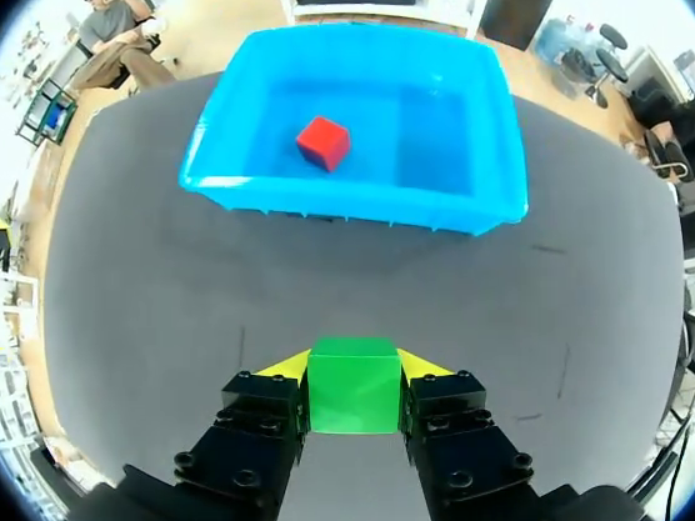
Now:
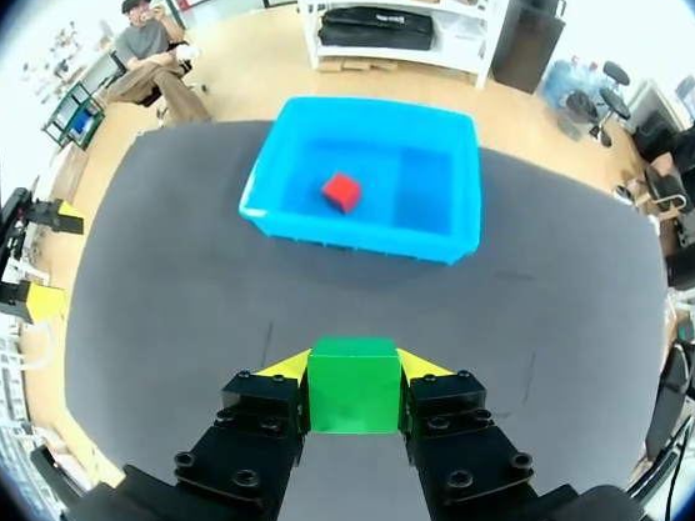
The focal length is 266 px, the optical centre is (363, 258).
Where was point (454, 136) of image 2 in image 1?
[471, 70]
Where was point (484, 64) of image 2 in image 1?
[473, 20]
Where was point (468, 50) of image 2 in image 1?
[456, 5]
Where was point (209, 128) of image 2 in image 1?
[169, 90]
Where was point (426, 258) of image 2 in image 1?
[445, 227]
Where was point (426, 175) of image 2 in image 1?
[435, 119]
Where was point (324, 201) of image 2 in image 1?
[300, 156]
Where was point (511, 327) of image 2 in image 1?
[547, 313]
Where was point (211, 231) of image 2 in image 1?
[164, 212]
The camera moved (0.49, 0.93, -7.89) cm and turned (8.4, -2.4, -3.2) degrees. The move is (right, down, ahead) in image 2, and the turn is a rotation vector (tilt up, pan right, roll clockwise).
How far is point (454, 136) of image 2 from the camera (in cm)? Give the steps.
Same point in image 1: (471, 70)
Lens distortion: too large to triangulate
Depth by eye ≈ 28.7 cm
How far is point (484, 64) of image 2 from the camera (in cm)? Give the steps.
Same point in image 1: (473, 20)
Lens distortion: too large to triangulate
Depth by eye ≈ 116.4 cm
